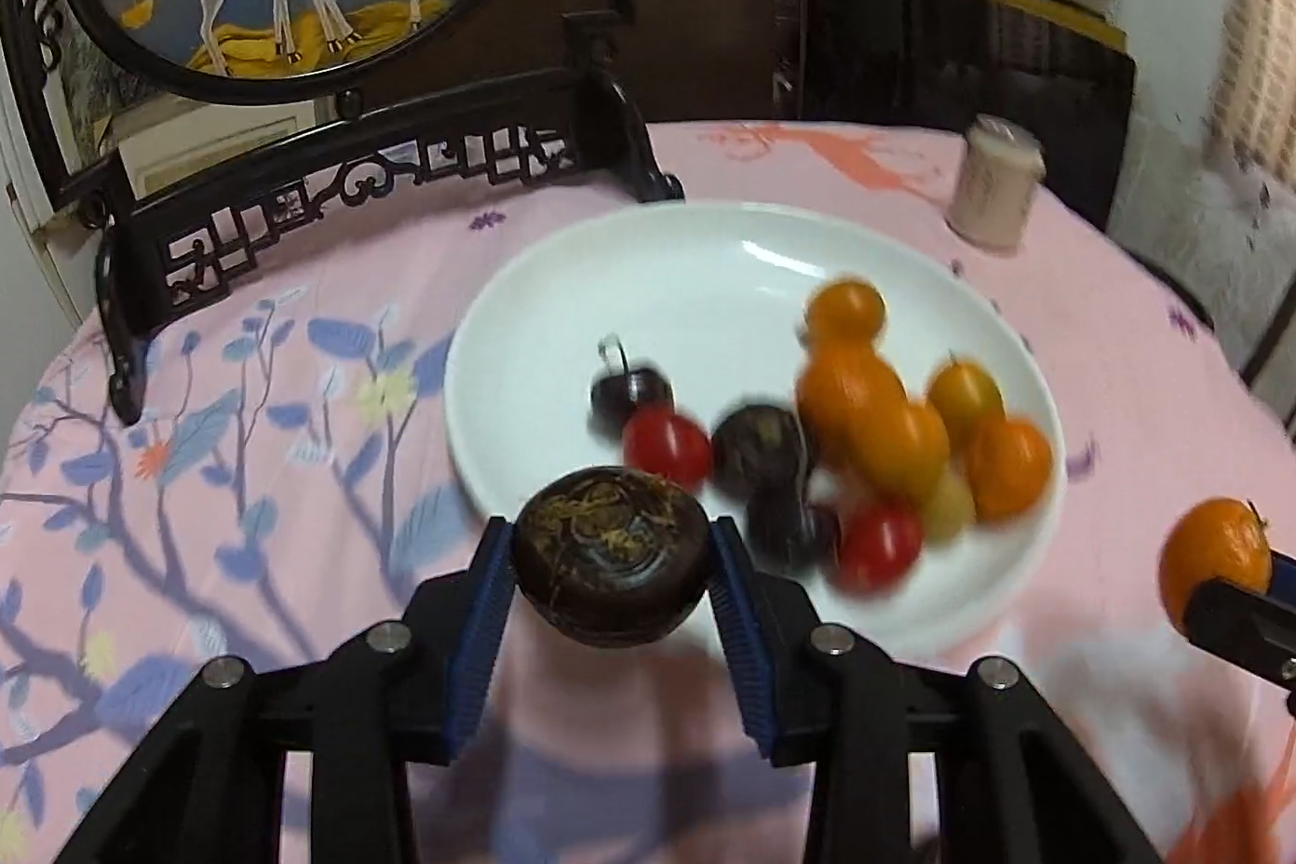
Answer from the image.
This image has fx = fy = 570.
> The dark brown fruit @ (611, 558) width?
3.9cm
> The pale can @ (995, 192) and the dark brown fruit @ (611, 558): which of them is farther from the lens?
the pale can
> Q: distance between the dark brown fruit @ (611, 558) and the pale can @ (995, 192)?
39.2cm
